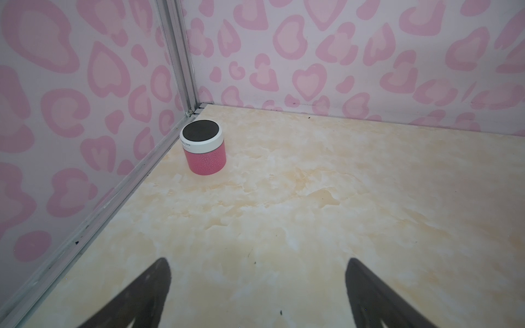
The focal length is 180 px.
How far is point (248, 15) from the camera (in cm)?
36.1
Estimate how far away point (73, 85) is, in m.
0.245
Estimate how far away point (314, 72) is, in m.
0.397
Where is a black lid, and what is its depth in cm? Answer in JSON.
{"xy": [201, 130], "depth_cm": 26.7}
